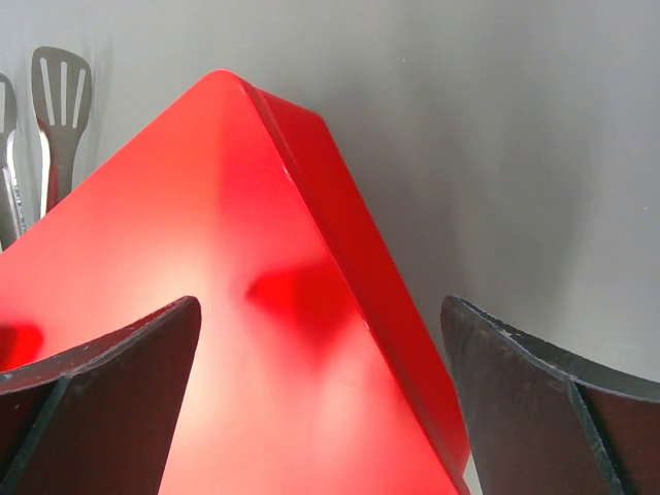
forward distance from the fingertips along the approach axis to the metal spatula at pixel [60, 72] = 21 centimetres
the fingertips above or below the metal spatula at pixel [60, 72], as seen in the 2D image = below
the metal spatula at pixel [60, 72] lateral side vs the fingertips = left
